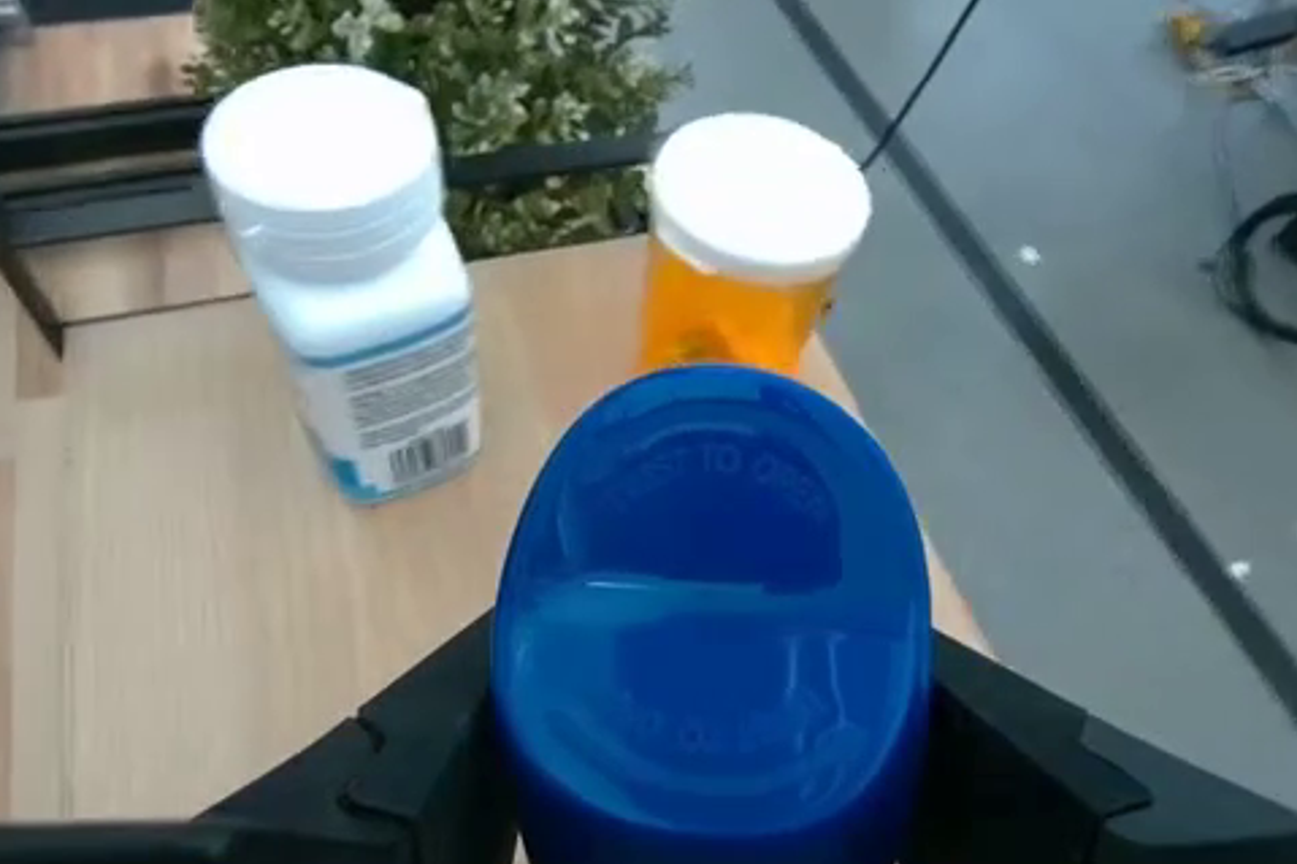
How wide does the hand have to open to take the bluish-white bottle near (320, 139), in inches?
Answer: 1.5
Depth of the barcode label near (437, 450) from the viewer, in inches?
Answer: 7.9
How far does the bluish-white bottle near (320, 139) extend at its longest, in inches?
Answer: 3.5
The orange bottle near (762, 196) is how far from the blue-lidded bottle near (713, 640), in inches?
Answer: 5.1
